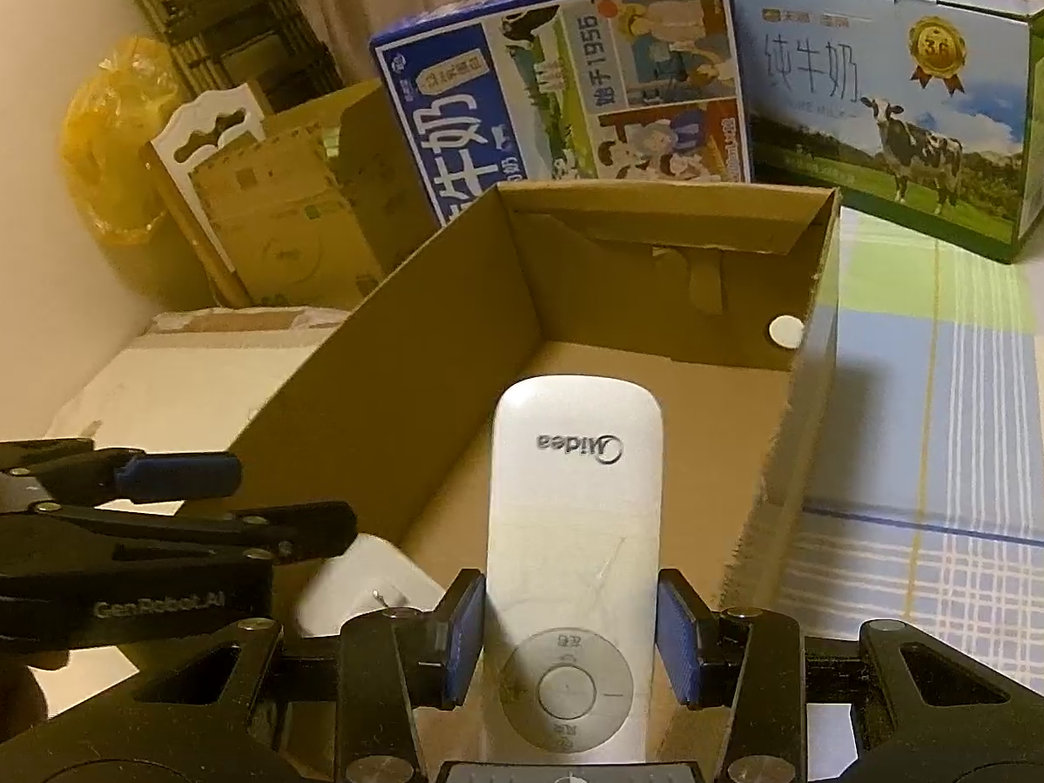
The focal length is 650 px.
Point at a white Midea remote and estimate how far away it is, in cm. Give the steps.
Pixel: (572, 523)
Edge pixels: (487, 565), (658, 573)
Size in the image = √((658 - 487)² + (573 - 565)²) = 171 px
True size ≈ 3.6 cm
Distance = focal length · true size / size in the image = 650 · 3.6 / 171 = 13.7 cm
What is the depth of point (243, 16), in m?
1.378
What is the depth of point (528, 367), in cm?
44.9
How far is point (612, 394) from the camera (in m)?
0.144
